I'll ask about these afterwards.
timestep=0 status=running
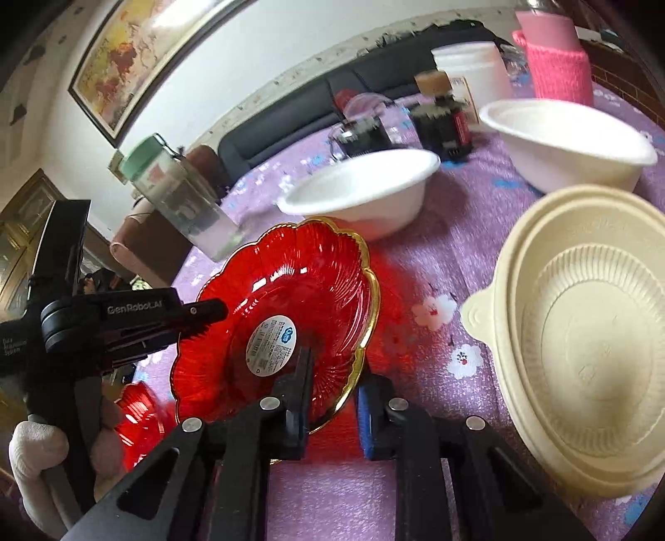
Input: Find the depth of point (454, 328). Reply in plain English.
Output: Measured from the camera, point (454, 328) is 133 millimetres away.
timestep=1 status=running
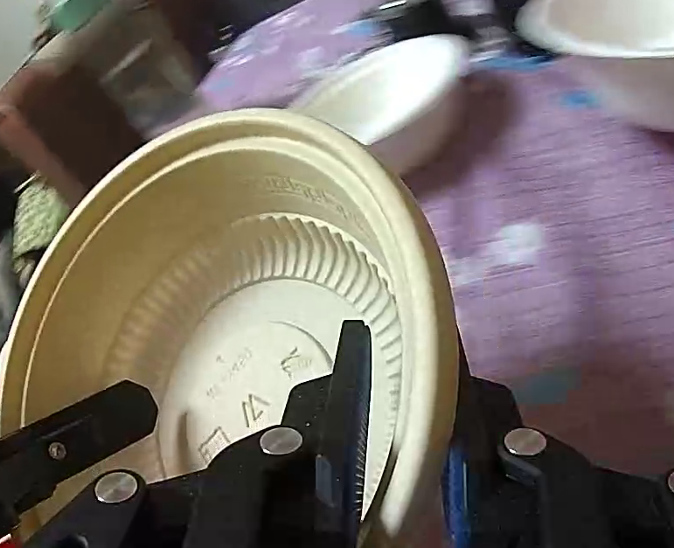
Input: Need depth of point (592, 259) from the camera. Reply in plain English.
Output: Relative to the camera, point (592, 259) sits at a depth of 210 millimetres.
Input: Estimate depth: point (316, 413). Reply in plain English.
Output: The camera sees point (316, 413) at a depth of 97 millimetres.
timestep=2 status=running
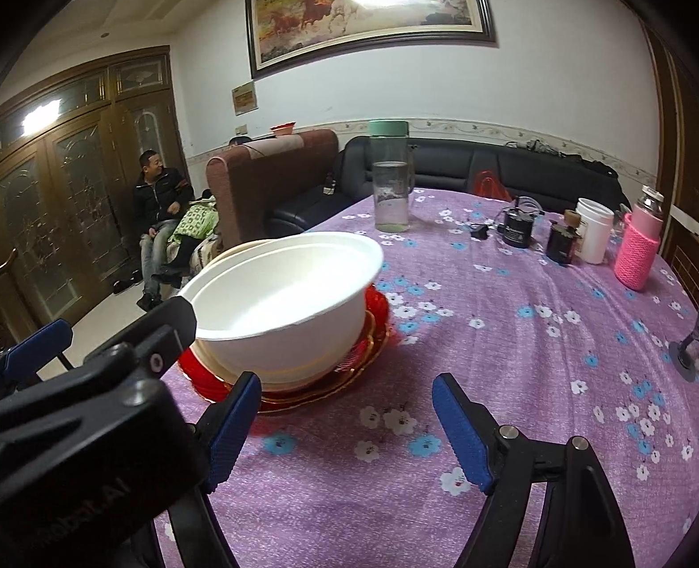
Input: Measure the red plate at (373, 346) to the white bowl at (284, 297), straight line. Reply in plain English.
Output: Measured point to point, the red plate at (373, 346) and the white bowl at (284, 297) are 89 millimetres apart.
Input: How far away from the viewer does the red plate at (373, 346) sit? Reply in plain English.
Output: From the lens, the red plate at (373, 346) is about 213 millimetres away.
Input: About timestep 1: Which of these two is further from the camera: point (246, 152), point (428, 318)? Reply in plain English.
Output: Ranking point (246, 152) and point (428, 318) by depth, the farther comes out as point (246, 152).
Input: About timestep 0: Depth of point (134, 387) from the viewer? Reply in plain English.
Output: In camera coordinates, point (134, 387) has a depth of 196 millimetres.
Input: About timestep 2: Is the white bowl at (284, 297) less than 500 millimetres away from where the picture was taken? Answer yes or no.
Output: yes
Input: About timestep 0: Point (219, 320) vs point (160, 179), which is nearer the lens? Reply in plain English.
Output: Comparing how far point (219, 320) and point (160, 179) are from the camera, the nearer is point (219, 320).
